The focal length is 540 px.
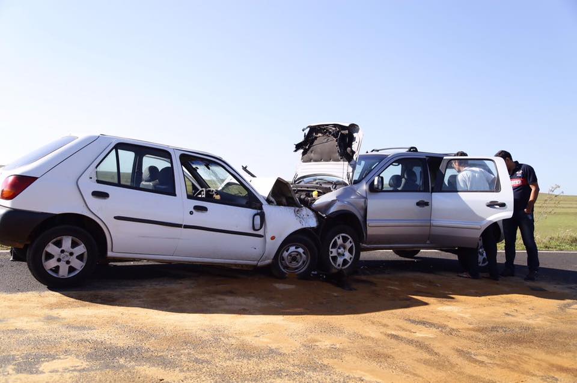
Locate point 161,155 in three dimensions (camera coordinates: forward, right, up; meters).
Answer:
(7.00, -1.65, 0.48)

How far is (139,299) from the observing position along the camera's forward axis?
242 inches

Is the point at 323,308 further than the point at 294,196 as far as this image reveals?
No

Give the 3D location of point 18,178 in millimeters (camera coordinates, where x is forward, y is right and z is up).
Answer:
(5957, -2996, 144)

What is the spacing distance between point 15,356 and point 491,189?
791 cm

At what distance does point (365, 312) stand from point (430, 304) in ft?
3.90

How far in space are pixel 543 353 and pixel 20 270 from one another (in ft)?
21.4

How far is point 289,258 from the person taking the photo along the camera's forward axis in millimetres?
7859

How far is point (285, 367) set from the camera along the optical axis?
4.25 meters

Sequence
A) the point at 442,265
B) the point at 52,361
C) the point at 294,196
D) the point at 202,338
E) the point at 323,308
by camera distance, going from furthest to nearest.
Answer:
the point at 442,265, the point at 294,196, the point at 323,308, the point at 202,338, the point at 52,361

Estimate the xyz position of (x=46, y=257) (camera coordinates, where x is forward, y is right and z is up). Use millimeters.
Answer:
(6105, -2756, -750)

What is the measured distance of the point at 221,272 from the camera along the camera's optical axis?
8078mm

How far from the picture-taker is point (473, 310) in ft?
22.7

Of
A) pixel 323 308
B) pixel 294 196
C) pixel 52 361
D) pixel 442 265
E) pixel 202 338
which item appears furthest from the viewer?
pixel 442 265

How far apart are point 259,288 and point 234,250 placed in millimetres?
620

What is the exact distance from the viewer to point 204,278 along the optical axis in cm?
755

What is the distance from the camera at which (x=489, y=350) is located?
5109mm

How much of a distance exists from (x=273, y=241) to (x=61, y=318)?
10.4 feet

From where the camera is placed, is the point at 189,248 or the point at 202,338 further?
the point at 189,248

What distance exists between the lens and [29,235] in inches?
235

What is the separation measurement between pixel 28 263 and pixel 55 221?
550mm

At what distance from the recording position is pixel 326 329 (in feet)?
17.8

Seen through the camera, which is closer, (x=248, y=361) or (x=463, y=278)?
(x=248, y=361)
